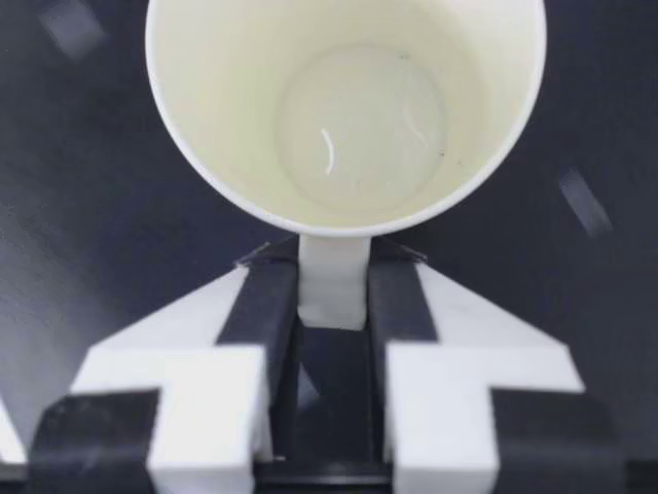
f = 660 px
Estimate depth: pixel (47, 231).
Pixel (47, 231) sits about 27.2 centimeters away.

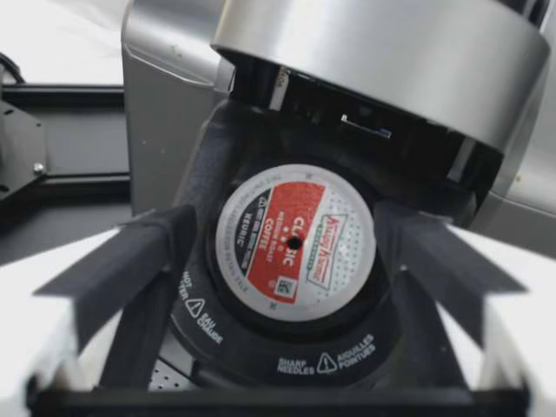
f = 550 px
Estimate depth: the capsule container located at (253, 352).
The capsule container located at (253, 352) sits about 17.2 centimeters away.

